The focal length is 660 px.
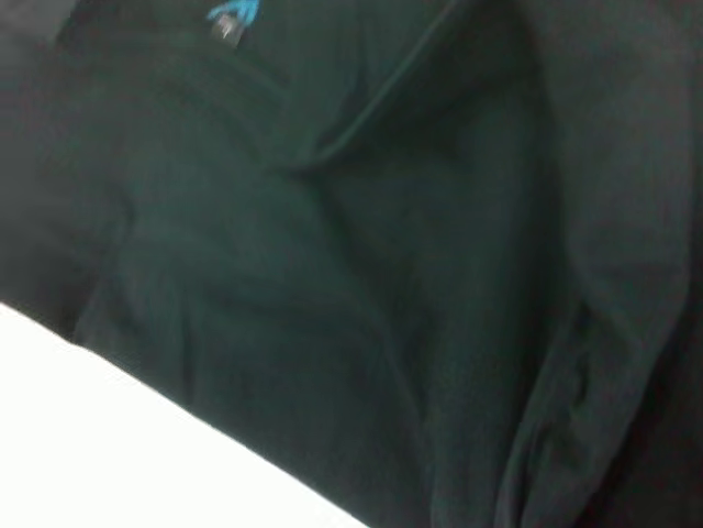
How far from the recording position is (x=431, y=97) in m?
0.270

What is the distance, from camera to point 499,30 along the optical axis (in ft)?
0.869

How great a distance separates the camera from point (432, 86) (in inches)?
10.63
